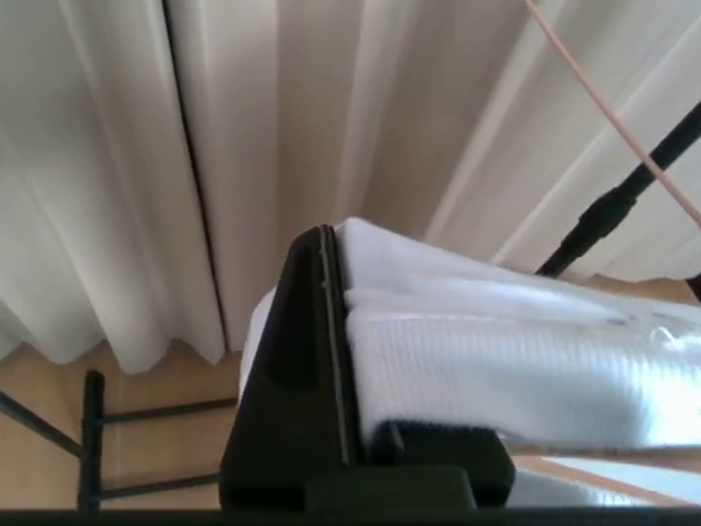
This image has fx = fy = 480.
The camera is separated from the spot at pixel (574,44) by 70.4cm.
The camera is separated from the spot at pixel (508,130) by 85.7cm.
The camera is separated from the spot at pixel (330,32) by 57.4cm.
The camera is separated from the spot at pixel (13,463) by 99.7cm.
The camera is separated from the spot at pixel (120,357) by 107.9cm.
The camera is separated from the spot at pixel (50,192) by 64.9cm.
From the spot at pixel (330,32) to the spot at pixel (50,192) it is 45.3cm.
